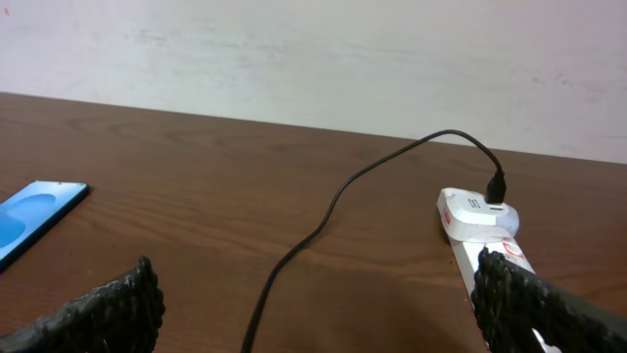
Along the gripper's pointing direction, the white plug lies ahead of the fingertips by 19.3 centimeters.
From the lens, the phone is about 35.9 centimeters away.
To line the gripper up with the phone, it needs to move 31.3 centimeters left.
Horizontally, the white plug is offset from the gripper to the right.
